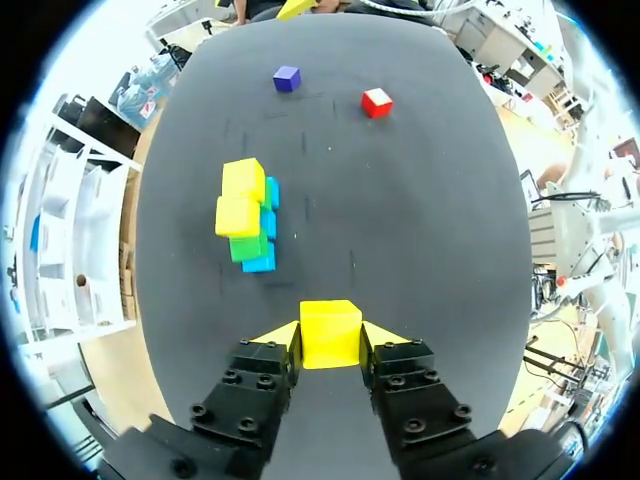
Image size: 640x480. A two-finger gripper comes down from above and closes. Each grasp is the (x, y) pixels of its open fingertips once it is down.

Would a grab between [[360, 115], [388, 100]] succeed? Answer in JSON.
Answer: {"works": true}

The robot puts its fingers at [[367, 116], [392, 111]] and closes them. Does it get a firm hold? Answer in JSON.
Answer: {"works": true}

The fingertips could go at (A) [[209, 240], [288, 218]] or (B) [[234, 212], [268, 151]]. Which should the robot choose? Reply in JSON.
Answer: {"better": "A", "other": "finger_hits_object"}

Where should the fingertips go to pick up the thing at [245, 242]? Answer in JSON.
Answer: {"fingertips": [[223, 247], [277, 174]]}

